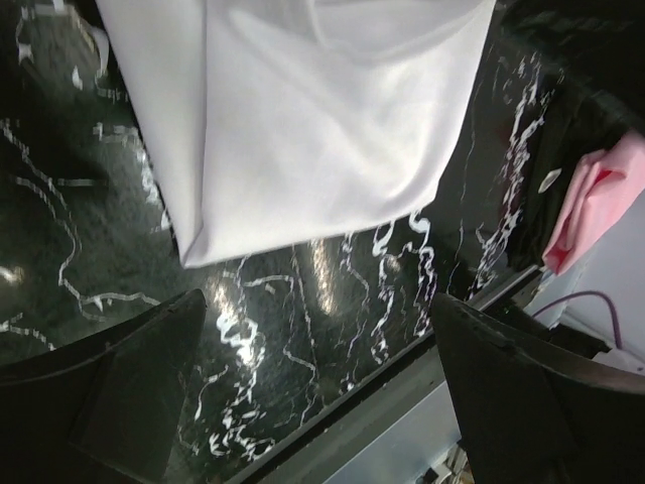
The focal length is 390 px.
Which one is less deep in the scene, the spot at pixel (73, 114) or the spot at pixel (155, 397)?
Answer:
spot at pixel (155, 397)
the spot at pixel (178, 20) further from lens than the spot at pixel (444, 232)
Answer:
No.
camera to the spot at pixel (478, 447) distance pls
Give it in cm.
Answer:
10.5
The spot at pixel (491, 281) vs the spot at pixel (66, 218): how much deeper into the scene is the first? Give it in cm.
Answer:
33.2
